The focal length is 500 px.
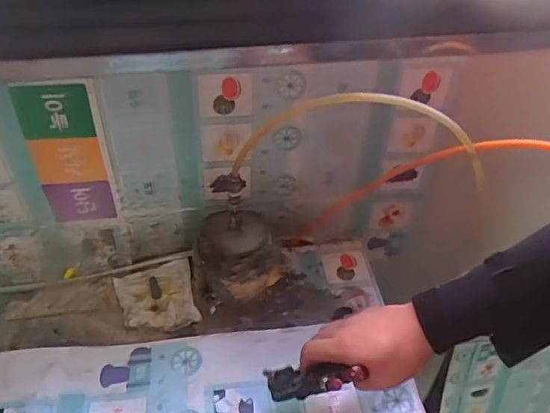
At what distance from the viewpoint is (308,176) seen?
0.697 m

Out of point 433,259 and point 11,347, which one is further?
point 433,259

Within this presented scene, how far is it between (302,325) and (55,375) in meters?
0.312

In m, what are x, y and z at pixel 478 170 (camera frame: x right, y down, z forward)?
(0.247, -0.044, 0.610)

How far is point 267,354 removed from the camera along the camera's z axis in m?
0.652

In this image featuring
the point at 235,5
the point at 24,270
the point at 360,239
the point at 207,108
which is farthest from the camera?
the point at 360,239

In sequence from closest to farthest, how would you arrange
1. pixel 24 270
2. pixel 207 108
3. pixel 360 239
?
pixel 207 108 < pixel 24 270 < pixel 360 239

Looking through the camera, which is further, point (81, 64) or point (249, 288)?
point (249, 288)

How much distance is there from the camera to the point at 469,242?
80.6 centimetres

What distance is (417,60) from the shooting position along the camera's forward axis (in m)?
0.605

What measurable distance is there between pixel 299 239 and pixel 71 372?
14.20 inches

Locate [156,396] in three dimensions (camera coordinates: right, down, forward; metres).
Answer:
(-0.142, 0.228, 0.604)

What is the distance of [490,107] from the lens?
2.134 feet

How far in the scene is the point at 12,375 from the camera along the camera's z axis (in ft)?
1.957

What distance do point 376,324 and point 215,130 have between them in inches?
11.76

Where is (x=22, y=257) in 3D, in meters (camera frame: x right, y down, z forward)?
(-0.352, 0.070, 0.701)

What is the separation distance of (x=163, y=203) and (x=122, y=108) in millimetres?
158

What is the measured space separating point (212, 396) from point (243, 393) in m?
0.038

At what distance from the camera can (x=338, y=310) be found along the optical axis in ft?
2.287

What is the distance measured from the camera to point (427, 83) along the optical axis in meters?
0.629

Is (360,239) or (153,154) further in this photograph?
(360,239)

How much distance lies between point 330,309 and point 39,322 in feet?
1.281

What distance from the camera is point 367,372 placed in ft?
1.606
